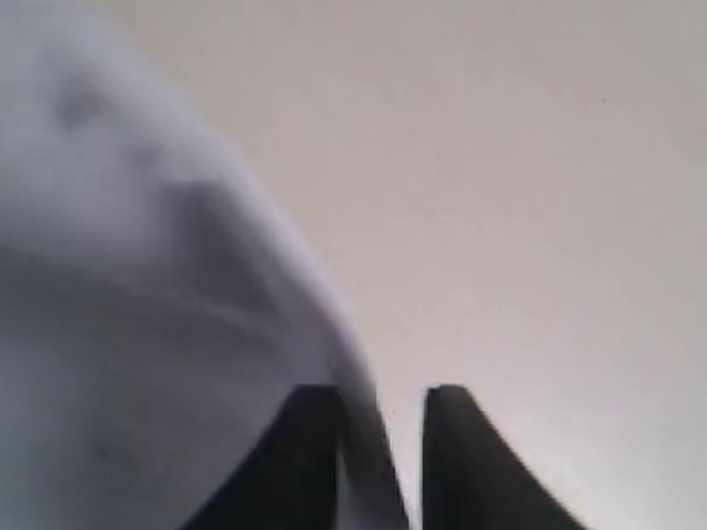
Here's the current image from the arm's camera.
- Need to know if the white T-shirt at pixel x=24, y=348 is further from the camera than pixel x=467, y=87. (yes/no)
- no
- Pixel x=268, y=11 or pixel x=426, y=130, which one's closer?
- Pixel x=268, y=11, by the look of it.
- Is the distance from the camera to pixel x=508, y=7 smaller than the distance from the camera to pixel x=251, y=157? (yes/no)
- no
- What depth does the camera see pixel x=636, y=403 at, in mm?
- It's 276 mm away.
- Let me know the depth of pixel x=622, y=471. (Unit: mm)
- 274 mm or so.
